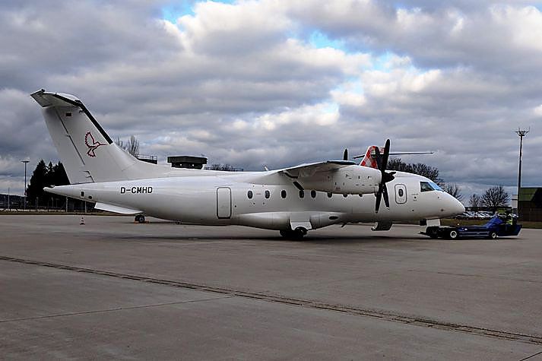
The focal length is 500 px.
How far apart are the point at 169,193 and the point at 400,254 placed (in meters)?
11.4

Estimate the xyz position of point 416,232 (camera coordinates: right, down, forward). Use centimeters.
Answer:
(1021, 369, 3544)

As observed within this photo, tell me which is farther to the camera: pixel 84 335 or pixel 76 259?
pixel 76 259

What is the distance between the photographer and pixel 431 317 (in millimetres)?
8648

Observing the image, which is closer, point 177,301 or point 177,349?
point 177,349

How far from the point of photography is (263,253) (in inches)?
763

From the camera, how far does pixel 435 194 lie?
2770 centimetres

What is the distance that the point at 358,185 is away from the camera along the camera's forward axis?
24.0 meters

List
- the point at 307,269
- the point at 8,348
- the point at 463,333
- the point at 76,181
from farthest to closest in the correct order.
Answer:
the point at 76,181 → the point at 307,269 → the point at 463,333 → the point at 8,348

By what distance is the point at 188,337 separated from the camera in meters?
7.13

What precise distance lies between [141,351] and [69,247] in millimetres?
16099

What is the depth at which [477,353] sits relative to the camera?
6516 mm

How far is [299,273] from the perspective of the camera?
45.5 ft

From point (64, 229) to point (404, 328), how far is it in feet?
101

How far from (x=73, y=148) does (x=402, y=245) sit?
16.3 meters

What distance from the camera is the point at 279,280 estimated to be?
41.3ft

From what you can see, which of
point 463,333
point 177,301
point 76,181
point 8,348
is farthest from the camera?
point 76,181

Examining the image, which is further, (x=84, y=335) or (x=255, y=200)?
(x=255, y=200)

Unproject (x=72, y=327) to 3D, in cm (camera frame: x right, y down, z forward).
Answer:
(-298, 220, 757)

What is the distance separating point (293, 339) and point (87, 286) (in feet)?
20.1

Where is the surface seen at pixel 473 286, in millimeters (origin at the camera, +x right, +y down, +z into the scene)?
(4776, 2514, 11906)

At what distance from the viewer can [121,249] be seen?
20219mm

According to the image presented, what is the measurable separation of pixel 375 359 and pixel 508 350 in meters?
1.91
